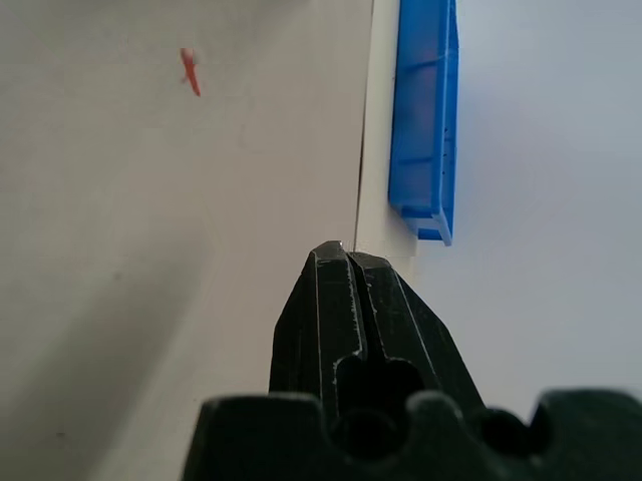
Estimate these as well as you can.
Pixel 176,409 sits 13.3 cm from the camera.
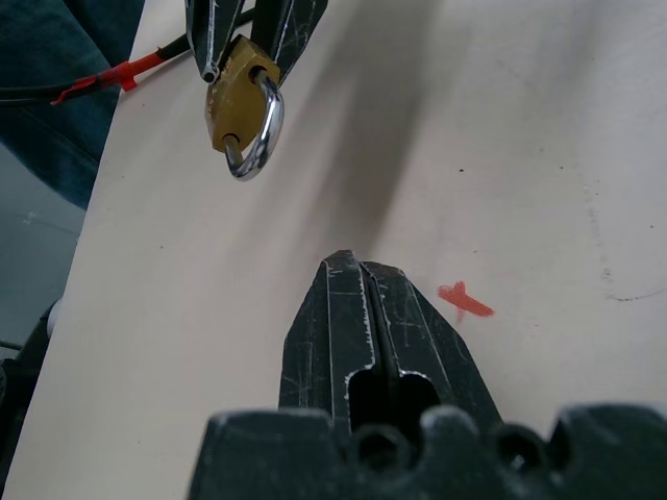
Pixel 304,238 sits 15.2 cm from the camera.
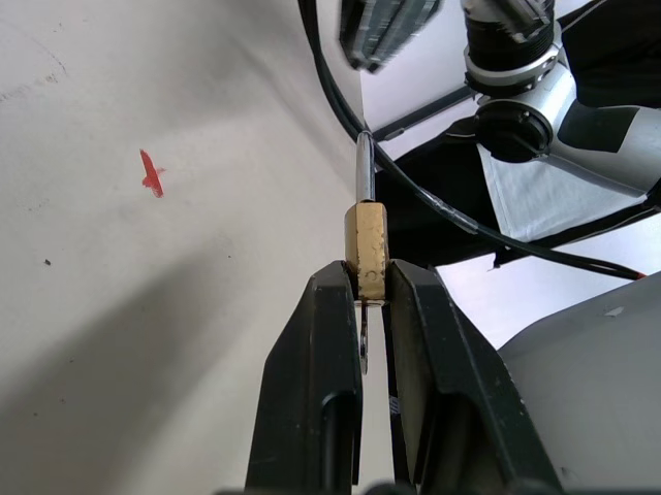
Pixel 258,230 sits 16.1 cm from the camera.
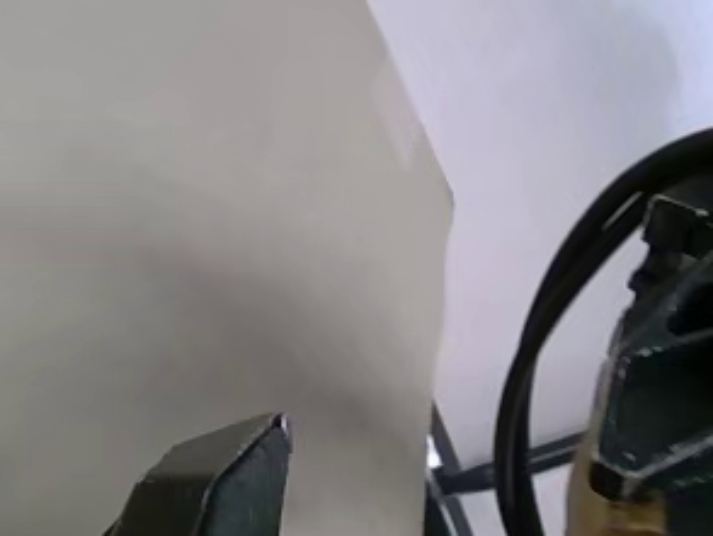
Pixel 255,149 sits 35.4 cm from the camera.
